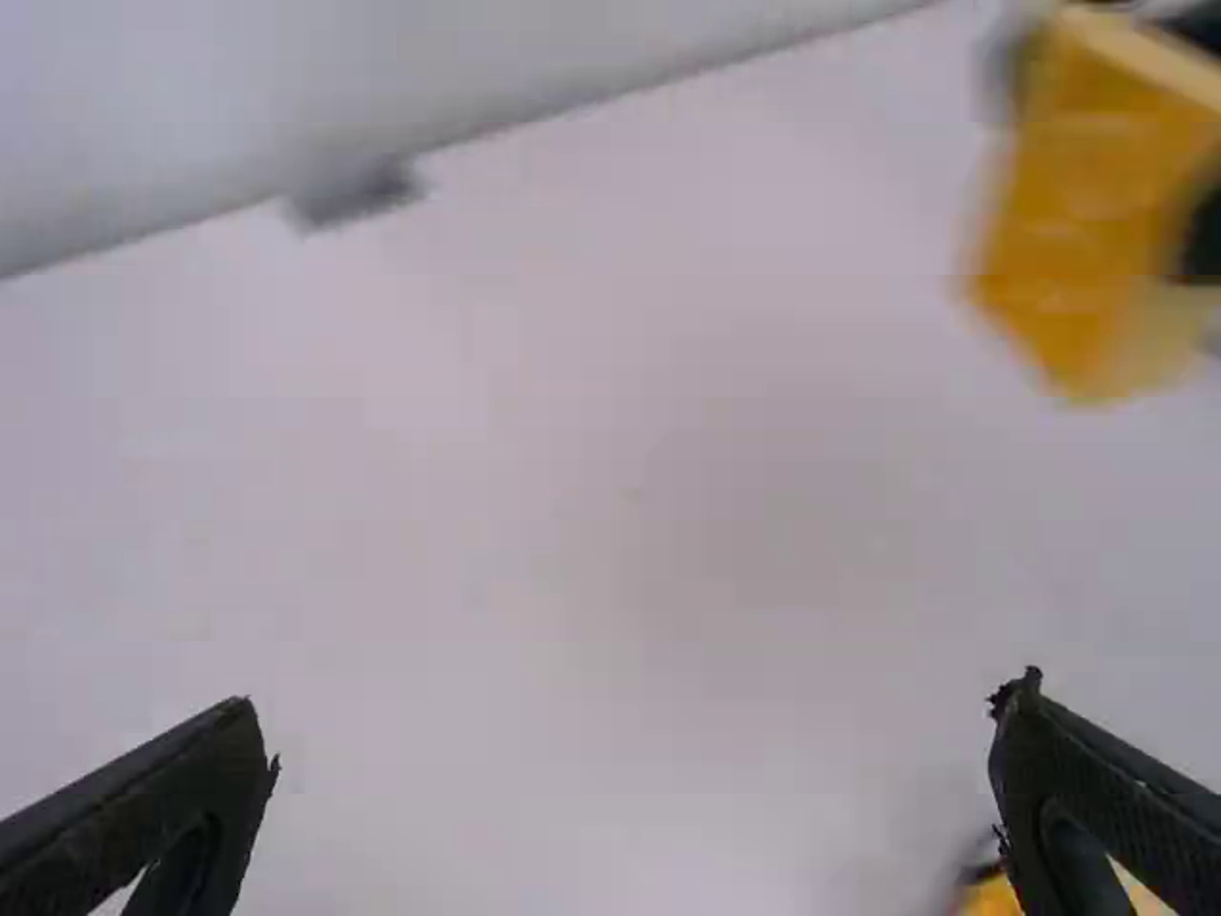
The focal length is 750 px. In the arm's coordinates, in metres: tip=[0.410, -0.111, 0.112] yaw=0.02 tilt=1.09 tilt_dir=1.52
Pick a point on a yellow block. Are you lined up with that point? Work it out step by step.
Yellow block: pixel (1113, 157)
Where the gripper would land if lowered straight down: (562, 885)
Offset right in the picture ~ 0.070 m
Offset up in the picture ~ 0.077 m
Picture right, in the arm's axes = (cos(yaw), sin(yaw)) = (cos(0.02), sin(0.02)) = (1.000, 0.020)
Picture up, in the arm's axes = (-sin(yaw), cos(yaw)) = (-0.020, 1.000)
Move = offset right * picture right + offset up * picture up = 0.070 * (1.000, 0.020) + 0.077 * (-0.020, 1.000) = (0.068, 0.078) m
Target = tip + move = (0.410, -0.111) + (0.068, 0.078) = (0.478, -0.033) m
Length of the move = sqrt(0.068**2 + 0.078**2) = 0.103 m
Lined up (within 0.02 m)? 0.103 >= 0.02, so no
